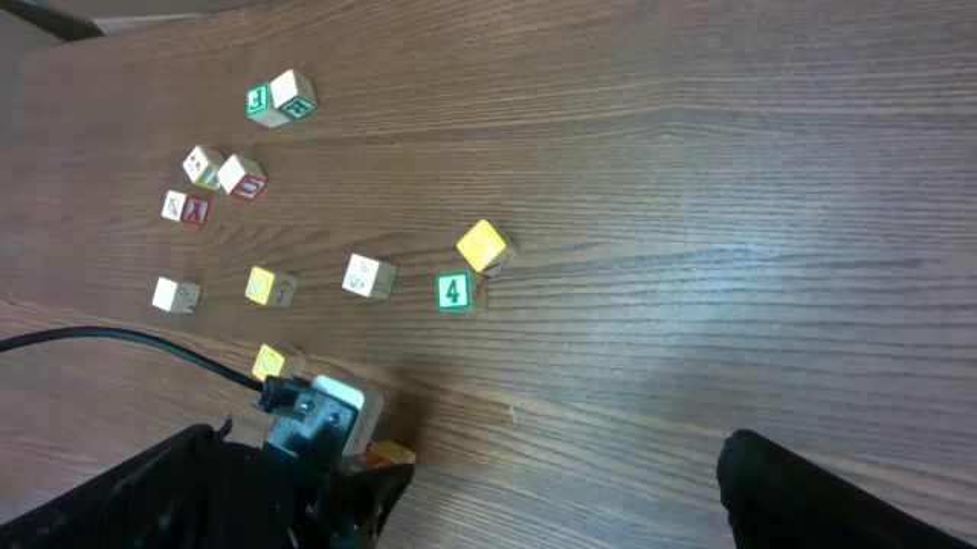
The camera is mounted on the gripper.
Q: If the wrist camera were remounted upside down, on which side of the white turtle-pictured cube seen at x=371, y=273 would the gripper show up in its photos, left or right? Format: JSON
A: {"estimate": "left"}
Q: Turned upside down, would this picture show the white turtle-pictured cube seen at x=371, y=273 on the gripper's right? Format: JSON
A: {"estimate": "yes"}
